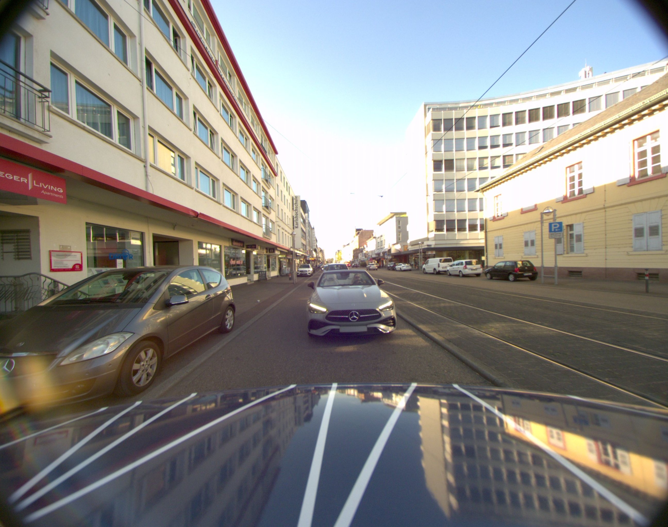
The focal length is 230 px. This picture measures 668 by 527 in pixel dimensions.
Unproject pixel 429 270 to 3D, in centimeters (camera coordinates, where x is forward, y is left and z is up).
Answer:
(2920, -1178, -55)

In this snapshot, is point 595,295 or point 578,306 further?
point 595,295

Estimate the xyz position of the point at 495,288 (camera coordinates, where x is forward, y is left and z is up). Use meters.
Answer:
(13.80, -9.43, -1.29)

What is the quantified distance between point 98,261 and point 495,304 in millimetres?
14049

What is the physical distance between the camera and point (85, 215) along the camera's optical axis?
6272mm

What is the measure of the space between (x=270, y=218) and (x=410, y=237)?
3075 cm

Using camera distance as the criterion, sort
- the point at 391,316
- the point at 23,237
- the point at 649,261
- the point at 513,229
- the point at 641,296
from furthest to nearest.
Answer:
1. the point at 513,229
2. the point at 649,261
3. the point at 641,296
4. the point at 23,237
5. the point at 391,316

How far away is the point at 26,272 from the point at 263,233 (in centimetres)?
1848

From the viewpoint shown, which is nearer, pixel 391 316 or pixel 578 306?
pixel 391 316

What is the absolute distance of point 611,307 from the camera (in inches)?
303

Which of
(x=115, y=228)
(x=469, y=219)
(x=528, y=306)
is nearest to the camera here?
(x=115, y=228)

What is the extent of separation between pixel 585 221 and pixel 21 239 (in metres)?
25.2

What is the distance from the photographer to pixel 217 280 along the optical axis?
18.1ft

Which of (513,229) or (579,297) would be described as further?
(513,229)

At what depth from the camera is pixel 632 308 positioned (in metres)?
7.52

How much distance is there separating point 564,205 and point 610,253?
4.36 metres

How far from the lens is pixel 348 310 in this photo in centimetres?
437

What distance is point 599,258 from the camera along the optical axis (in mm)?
14376

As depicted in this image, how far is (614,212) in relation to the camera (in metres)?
13.6

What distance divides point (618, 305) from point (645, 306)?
615 mm

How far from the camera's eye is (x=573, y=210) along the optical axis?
1584 cm

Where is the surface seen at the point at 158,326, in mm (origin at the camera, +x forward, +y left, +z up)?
(3246, 2448, -833)

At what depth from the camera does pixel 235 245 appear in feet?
52.7
